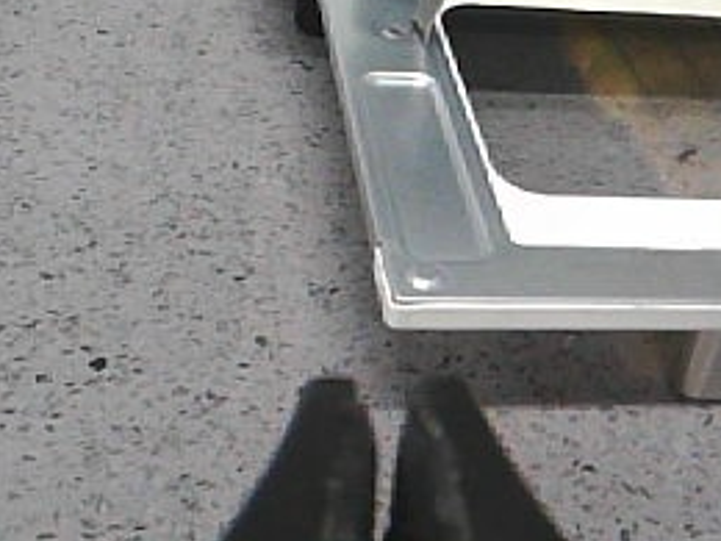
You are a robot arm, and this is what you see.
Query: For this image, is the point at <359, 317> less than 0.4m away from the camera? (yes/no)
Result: Yes
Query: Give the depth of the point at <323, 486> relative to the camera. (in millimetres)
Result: 93mm
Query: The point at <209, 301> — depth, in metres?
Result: 0.323m
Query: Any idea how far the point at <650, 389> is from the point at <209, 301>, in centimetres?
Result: 10.4cm
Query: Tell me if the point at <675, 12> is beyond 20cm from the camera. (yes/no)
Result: Yes
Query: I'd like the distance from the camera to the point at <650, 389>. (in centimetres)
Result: 31.6cm
